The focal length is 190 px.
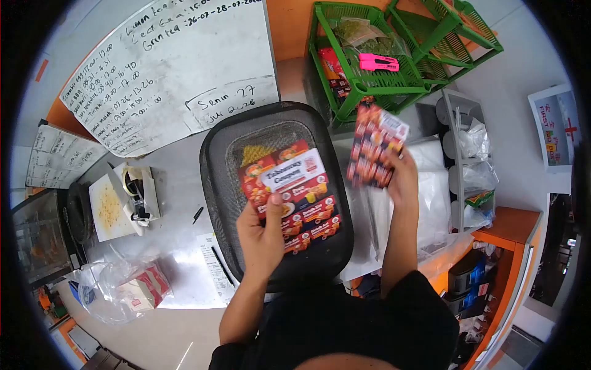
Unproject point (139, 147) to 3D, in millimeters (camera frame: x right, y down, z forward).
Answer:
(-498, -123, 423)

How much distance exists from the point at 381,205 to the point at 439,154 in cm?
29.4

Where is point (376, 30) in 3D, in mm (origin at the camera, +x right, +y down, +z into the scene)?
(186, -376, 307)

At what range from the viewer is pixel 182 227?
47.5 cm

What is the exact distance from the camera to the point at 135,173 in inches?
14.97

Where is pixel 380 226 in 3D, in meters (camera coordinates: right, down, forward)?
(0.236, 0.113, 0.501)

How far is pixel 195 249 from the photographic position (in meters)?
0.479

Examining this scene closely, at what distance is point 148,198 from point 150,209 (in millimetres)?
34

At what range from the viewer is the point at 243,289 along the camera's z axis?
250 mm

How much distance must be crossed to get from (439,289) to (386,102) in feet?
2.374

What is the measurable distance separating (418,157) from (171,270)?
0.862 meters

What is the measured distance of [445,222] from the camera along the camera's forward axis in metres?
0.475

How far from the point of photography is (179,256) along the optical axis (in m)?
0.472

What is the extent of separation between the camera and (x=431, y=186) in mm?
475

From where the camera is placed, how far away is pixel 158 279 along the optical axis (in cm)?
44.2

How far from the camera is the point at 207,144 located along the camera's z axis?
47.6cm

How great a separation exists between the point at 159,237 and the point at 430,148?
0.921m

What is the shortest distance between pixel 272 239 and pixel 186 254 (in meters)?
0.414
